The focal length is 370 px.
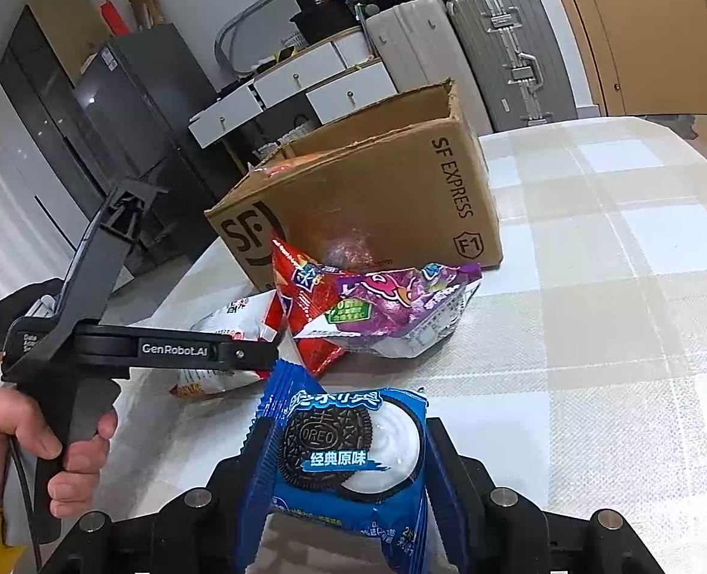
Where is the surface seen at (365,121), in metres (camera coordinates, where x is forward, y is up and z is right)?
(0.326, 0.158, 0.011)

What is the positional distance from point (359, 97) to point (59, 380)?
1432 mm

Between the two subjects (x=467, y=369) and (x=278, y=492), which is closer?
(x=278, y=492)

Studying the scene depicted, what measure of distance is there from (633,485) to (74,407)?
25.5 centimetres

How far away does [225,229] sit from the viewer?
0.264 metres

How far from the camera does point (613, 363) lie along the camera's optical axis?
5.33 inches

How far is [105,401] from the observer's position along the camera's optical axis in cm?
15.7

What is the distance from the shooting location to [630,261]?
0.572 feet

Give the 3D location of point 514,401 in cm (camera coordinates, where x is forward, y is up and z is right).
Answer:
(14.8, -4.9, 7.2)

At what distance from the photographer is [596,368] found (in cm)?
13.8

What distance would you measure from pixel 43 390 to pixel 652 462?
10.79 inches

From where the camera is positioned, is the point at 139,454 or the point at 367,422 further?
the point at 139,454

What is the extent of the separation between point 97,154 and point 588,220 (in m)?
2.416

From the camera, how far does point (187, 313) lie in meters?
0.409

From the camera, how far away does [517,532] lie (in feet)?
0.181

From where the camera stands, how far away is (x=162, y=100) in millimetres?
1512

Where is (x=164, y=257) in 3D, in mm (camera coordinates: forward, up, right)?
(2274, 230, -1273)

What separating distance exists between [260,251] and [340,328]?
0.117 metres

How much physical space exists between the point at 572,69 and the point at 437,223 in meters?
1.827

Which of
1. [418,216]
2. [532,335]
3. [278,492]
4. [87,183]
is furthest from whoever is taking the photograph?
[87,183]

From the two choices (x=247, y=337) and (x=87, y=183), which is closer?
(x=247, y=337)

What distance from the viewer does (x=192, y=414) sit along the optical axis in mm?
253

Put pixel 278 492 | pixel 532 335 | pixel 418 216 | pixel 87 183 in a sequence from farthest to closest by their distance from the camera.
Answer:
pixel 87 183 > pixel 418 216 > pixel 532 335 > pixel 278 492
